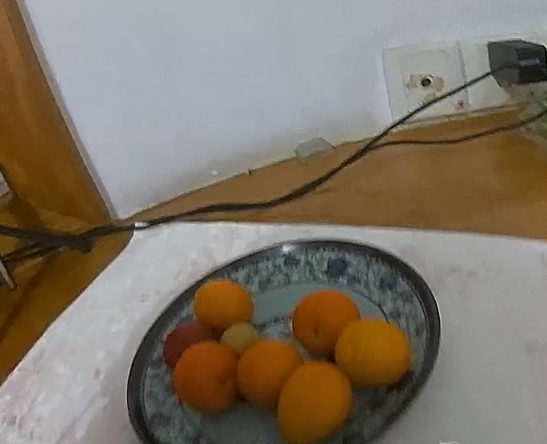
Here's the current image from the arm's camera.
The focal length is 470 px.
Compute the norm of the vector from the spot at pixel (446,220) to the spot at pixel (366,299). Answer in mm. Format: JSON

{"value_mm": 111}

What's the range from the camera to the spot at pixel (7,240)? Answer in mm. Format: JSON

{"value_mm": 492}

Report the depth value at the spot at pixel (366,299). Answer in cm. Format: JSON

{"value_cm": 26.4}

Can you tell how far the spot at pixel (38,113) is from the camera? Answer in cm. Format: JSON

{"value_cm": 44.6}

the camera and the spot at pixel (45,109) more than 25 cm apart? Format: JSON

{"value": true}

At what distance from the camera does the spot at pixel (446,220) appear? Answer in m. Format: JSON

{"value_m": 0.331}

